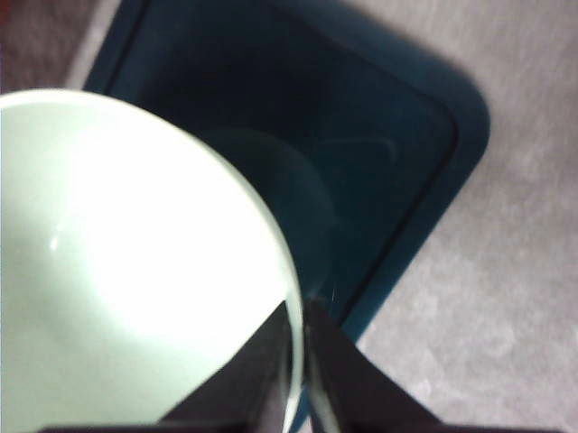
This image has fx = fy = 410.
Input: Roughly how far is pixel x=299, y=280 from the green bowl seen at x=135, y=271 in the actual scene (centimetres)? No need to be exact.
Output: ~7 cm
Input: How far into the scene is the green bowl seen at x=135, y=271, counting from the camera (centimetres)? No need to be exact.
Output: Roughly 16 cm from the viewpoint.
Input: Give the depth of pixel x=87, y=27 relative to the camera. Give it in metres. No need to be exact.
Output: Somewhere near 0.18 m.
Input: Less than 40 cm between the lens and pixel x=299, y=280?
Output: yes
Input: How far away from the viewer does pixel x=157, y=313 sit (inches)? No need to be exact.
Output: Close to 6 in.
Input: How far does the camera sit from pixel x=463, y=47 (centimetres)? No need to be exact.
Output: 16 cm.
